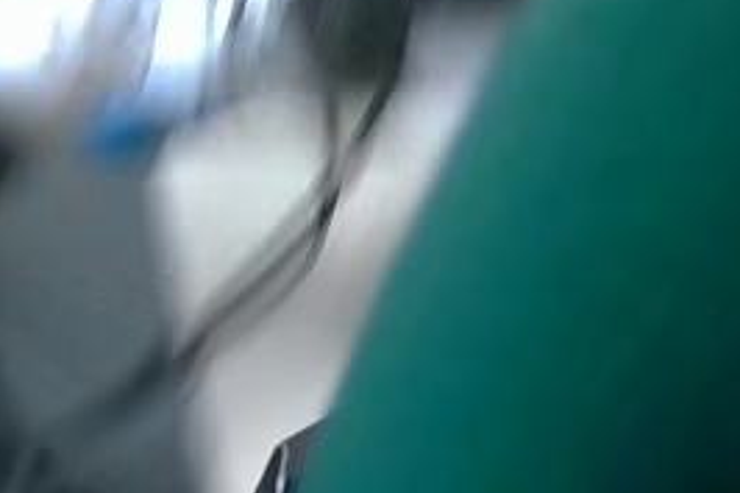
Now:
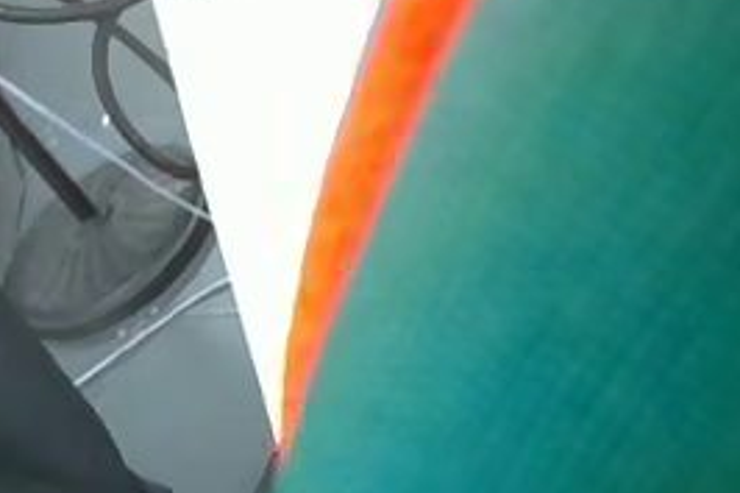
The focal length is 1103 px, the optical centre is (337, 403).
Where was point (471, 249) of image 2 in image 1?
moved
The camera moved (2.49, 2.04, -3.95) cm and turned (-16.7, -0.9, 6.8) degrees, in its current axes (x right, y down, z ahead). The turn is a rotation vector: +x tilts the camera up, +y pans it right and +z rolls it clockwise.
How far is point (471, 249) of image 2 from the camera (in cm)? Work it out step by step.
Same point in image 1: it moved, so can't triangulate
Depth ≈ 4.9 cm
